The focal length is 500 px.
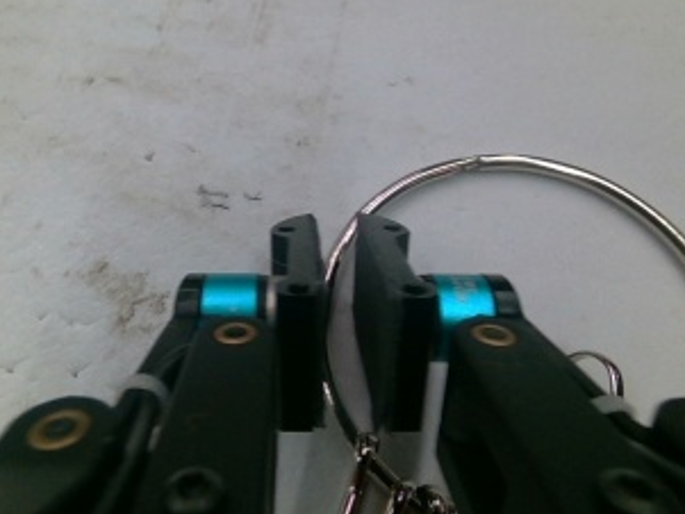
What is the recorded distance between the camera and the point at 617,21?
14.5 cm

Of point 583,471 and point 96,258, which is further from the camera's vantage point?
point 96,258

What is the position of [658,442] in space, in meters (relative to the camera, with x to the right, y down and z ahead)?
(0.036, 0.021, 0.060)

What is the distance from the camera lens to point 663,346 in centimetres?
11.4

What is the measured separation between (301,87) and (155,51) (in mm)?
43

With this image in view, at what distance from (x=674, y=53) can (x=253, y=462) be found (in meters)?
0.15

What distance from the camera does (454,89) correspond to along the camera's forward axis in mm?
134

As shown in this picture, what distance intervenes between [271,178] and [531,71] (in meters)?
0.08

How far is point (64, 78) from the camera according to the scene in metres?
0.13

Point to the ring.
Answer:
(606, 189)

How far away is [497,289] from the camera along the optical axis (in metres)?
0.08

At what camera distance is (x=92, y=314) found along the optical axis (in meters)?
0.11

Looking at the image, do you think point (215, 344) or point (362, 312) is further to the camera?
point (362, 312)

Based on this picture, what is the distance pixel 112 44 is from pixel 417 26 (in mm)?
86

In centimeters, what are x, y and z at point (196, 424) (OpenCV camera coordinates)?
(-1.6, 1.9, 5.4)

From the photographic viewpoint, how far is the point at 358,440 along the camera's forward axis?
10.3 centimetres

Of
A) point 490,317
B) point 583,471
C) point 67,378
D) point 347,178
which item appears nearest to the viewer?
point 583,471

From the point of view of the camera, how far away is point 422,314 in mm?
76
